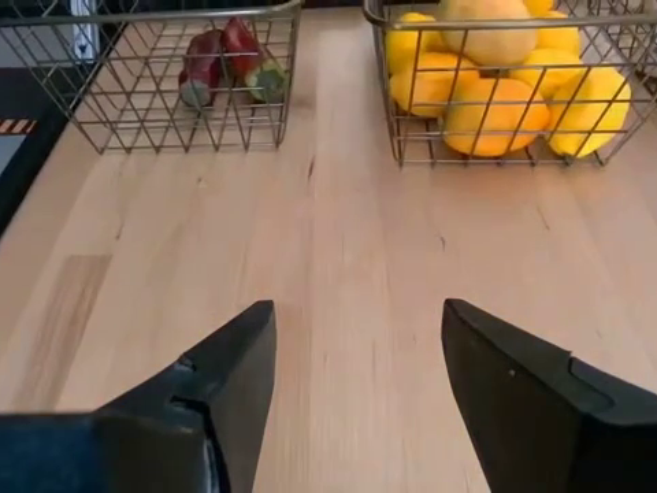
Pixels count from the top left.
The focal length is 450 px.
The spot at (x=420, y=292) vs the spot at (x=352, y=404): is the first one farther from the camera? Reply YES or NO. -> YES
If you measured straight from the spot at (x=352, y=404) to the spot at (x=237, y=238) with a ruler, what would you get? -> ~13.7 cm
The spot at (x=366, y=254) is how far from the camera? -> ~29.5 cm
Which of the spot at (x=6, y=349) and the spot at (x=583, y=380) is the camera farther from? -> The spot at (x=6, y=349)
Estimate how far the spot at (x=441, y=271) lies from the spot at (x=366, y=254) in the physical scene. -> ~4.9 cm
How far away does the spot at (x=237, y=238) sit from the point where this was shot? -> ~30.6 cm
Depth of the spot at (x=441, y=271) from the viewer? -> ~28.4 cm
